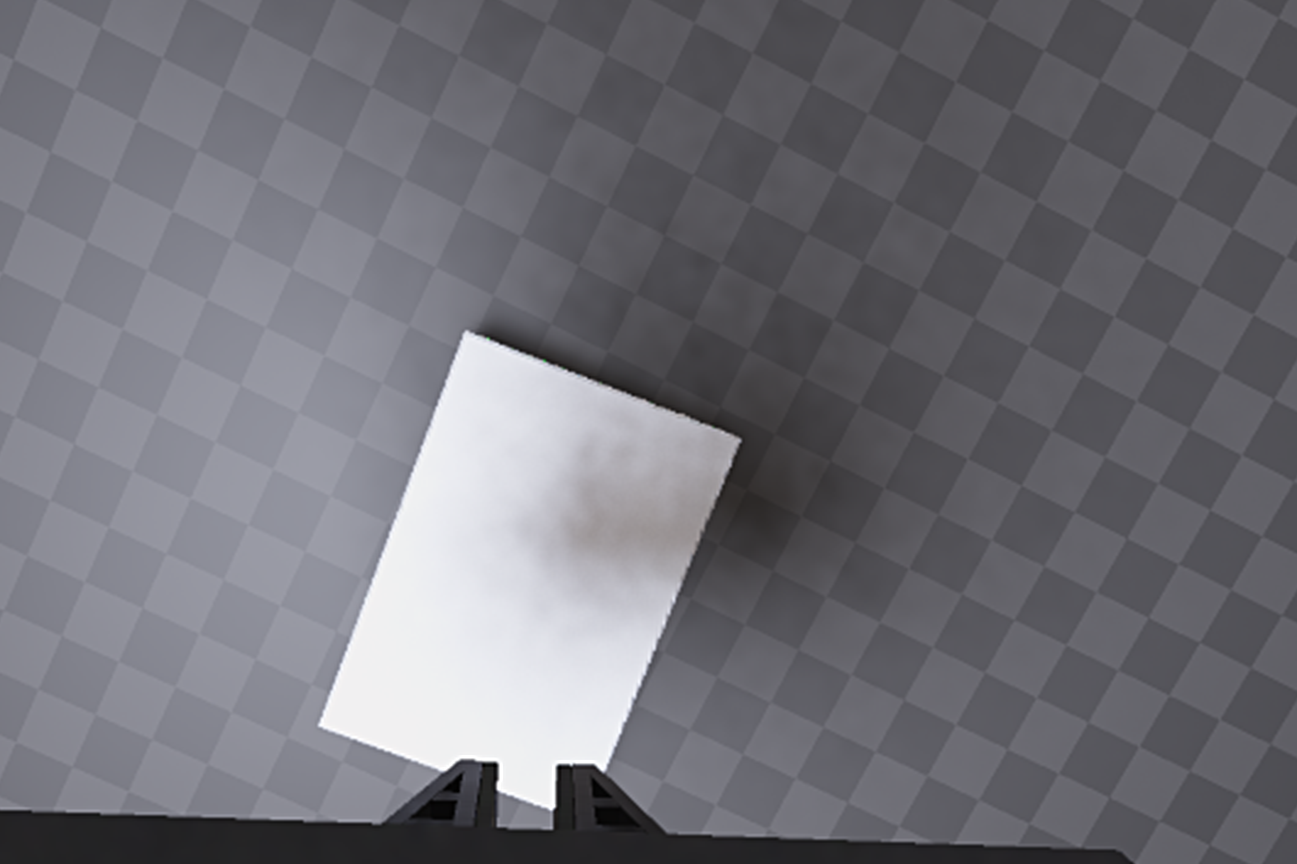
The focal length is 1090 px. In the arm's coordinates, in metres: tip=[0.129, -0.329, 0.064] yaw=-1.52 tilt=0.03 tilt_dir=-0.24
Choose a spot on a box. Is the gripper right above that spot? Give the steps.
Box: at (527, 571)
Where the gripper would land: (529, 615)
Error right in the picture ≈ 0.000 m
Error up in the picture ≈ 0.011 m
Picture right, in the arm's axes = (cos(yaw), sin(yaw)) = (cos(-1.52), sin(-1.52)) = (0.051, -0.999)
Picture up, in the arm's axes = (-sin(yaw), cos(yaw)) = (0.999, 0.051)
Move = error right · picture right + error up · picture up = 0.000 · (0.051, -0.999) + 0.011 · (0.999, 0.051) = (0.011, 0.001) m
Target = tip + move = (0.129, -0.329) + (0.011, 0.001) = (0.140, -0.328) m
Length of the move = √(0.011² + 0.001²) = 0.011 m
Lined up (within 0.02 m)? 0.011 < 0.02, so yes
